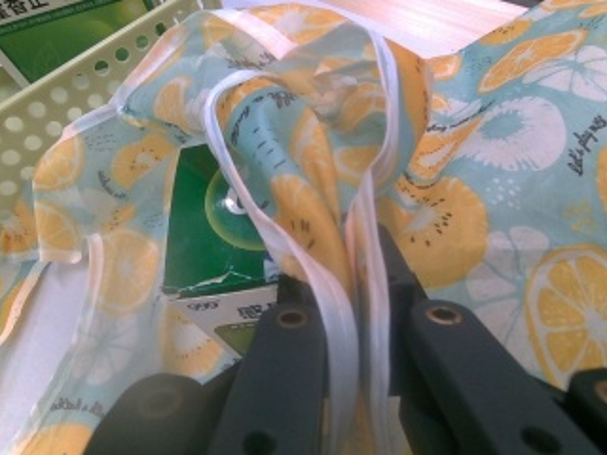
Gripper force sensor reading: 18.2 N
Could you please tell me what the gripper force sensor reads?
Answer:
18.2 N
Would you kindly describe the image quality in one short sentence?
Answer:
The image is slightly soft and grainy, with a bright, washed-out area near the top.
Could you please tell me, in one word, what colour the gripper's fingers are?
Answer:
Black
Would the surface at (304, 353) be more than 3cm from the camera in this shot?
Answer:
yes
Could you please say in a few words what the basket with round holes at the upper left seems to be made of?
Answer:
Plastic
